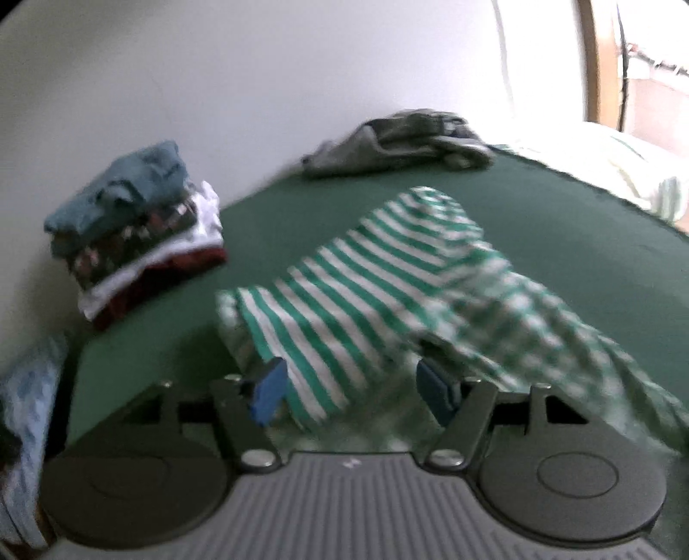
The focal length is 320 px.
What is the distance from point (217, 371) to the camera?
0.289 m

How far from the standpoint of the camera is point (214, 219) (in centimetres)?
42.7

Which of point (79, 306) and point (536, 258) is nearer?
point (536, 258)

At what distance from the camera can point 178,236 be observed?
0.393 meters

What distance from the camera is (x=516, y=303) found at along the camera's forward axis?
221 mm

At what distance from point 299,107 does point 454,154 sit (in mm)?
321

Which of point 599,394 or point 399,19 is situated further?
point 399,19

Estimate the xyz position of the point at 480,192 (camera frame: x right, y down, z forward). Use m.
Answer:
(0.179, -0.137, 0.417)

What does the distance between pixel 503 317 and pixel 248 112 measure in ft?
1.877

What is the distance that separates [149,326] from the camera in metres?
0.368

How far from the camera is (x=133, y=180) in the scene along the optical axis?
326mm

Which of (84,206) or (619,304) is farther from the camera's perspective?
(84,206)

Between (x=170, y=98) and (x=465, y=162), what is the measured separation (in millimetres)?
538

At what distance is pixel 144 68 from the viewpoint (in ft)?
1.258

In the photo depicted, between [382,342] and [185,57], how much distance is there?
0.591m

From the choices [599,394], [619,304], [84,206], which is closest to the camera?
[599,394]

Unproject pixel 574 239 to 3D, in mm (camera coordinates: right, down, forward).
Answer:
(251, -57, 303)

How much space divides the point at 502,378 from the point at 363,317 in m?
0.115

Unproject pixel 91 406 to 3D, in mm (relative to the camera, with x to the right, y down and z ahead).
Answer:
(-324, 144, 280)

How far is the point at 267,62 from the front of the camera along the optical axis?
1.607ft

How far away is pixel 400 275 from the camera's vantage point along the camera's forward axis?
0.280 metres

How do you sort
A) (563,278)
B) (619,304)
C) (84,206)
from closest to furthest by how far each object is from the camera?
(619,304) < (563,278) < (84,206)

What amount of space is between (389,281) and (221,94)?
0.498 meters
